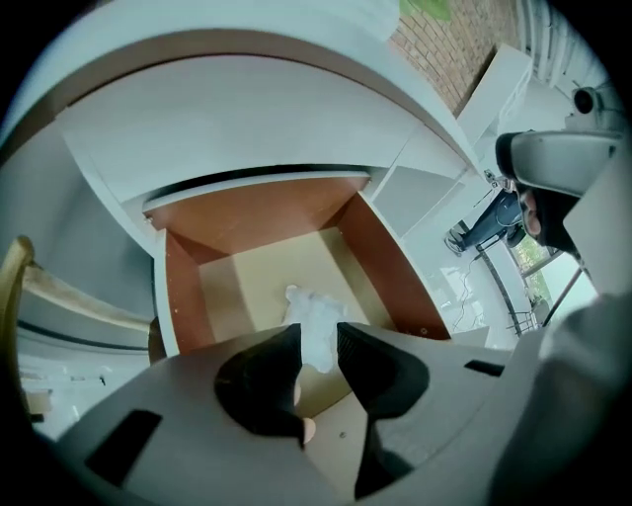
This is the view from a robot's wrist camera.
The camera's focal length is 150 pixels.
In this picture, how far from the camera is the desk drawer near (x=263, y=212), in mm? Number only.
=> 185
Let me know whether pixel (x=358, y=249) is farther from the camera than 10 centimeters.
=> Yep
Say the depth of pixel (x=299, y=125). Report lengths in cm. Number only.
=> 9.2
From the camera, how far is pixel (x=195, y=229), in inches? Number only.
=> 5.7
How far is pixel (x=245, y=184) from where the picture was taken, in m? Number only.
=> 0.136
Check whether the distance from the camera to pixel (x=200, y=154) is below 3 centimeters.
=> Nope
